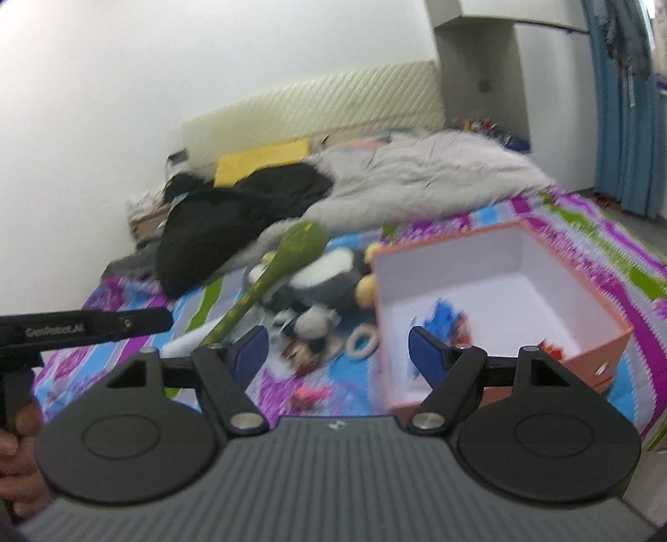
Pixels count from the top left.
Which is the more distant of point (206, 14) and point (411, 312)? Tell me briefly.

I'd go with point (206, 14).

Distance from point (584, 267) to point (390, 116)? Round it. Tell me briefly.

That's roughly 67 inches.

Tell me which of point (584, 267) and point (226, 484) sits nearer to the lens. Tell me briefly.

It looks like point (226, 484) is nearer.

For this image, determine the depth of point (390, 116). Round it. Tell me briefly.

75 inches from the camera.

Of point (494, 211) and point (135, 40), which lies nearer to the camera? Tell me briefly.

Should be point (494, 211).

